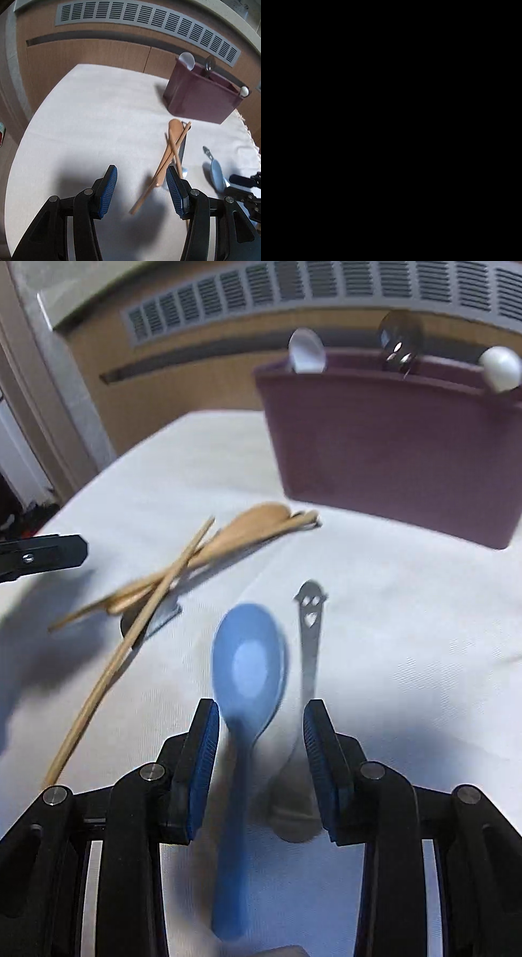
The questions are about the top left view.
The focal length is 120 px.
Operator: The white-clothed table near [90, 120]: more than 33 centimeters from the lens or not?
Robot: No
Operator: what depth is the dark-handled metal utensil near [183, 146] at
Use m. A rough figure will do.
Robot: 0.20 meters
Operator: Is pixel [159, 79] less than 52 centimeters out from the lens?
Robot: Yes
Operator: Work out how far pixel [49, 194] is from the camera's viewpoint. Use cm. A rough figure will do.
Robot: 12 centimeters
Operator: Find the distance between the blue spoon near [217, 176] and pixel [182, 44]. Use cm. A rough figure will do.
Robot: 35 centimeters
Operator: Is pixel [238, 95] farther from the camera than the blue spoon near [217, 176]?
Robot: Yes
